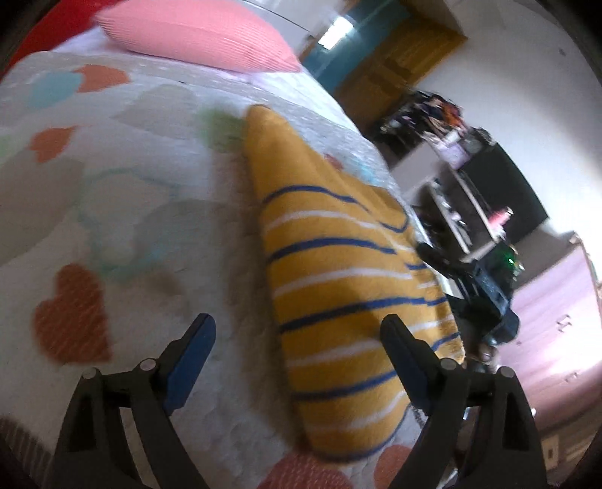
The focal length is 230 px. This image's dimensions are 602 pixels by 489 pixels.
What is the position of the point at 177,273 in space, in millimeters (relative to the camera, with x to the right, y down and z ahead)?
(-70, 12, 120)

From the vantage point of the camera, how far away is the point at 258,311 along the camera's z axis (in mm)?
140

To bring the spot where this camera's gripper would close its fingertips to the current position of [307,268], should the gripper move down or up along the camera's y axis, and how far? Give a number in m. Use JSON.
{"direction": "up", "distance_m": 0.025}

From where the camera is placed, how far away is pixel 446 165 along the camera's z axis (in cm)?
132.0

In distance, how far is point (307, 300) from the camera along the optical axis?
0.12 metres

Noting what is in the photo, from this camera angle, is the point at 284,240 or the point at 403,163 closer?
the point at 284,240

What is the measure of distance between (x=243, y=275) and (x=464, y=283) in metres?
0.22

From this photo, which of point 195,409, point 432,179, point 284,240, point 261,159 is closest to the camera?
point 195,409

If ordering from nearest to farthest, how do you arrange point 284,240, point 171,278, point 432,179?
point 171,278, point 284,240, point 432,179

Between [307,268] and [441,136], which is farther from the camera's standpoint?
[441,136]

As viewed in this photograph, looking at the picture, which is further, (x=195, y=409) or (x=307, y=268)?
(x=307, y=268)

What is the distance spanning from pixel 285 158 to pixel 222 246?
8.4cm

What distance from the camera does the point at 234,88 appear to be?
0.29 meters

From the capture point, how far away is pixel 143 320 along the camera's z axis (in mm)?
95

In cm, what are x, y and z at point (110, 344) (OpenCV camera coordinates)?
(-9.3, 4.6, 7.9)

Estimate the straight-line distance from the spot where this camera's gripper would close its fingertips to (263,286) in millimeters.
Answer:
34

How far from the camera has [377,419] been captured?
0.10m

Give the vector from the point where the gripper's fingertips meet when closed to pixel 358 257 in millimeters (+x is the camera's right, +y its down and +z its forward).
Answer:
(37, -31, 7)

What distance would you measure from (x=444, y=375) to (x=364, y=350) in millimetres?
52

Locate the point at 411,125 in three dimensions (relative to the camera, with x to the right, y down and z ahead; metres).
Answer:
(1.052, -1.176, 1.738)

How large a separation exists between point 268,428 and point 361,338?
7.4 centimetres

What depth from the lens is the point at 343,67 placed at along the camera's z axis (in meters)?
2.33

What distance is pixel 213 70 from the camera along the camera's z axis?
0.30 meters

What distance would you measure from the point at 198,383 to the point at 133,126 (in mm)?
212

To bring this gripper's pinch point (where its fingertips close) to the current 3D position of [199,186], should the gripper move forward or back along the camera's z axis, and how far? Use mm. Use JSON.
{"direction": "forward", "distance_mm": 29}

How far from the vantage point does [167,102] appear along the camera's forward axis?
0.609ft

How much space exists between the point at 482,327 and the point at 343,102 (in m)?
3.01
